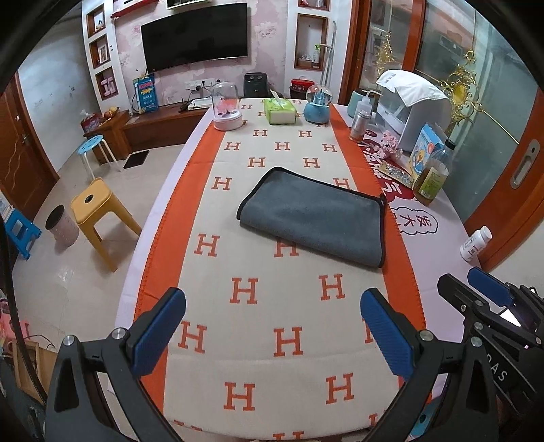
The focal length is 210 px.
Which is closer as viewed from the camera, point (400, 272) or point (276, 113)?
point (400, 272)

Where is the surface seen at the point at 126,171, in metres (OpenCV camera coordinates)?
(-1.496, -0.611, 1.737)

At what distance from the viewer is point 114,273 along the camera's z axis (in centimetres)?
110.2

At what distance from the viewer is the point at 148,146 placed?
1.922 meters

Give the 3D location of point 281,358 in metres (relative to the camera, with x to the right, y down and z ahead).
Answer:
(0.015, 0.192, 0.270)

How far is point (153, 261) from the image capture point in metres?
0.358

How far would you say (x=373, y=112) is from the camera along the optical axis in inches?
29.66

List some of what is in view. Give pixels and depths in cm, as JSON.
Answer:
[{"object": "tissue box", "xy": [279, 110], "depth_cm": 64.4}, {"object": "grey towel", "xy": [316, 215], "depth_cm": 41.3}]

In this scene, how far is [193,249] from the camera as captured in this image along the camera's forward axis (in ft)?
1.243

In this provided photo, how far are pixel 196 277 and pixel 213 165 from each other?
322 mm

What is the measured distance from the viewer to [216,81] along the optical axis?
1.750 m

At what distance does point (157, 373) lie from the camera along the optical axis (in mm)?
238

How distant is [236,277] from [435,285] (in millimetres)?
413

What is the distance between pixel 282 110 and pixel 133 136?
2041 mm

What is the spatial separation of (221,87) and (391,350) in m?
0.737

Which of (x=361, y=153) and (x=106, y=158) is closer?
(x=361, y=153)

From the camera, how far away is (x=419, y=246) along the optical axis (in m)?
0.394

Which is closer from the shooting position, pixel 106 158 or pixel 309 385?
pixel 309 385
